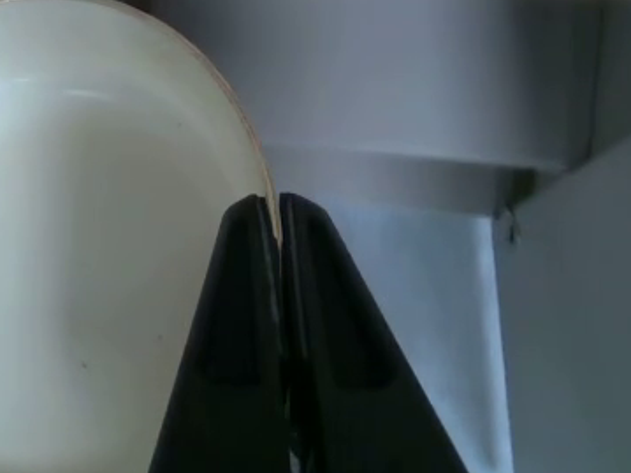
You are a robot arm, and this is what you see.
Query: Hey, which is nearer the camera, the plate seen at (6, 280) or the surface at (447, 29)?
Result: The plate seen at (6, 280).
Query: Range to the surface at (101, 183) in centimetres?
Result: 14.8 cm.
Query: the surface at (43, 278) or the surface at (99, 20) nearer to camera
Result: The surface at (99, 20).
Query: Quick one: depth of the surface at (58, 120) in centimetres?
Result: 14.8 cm.
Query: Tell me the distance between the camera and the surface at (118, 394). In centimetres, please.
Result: 14.6 cm.
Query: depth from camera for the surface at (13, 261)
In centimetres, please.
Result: 15.0 cm.
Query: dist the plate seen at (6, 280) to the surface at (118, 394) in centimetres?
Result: 4.5 cm.
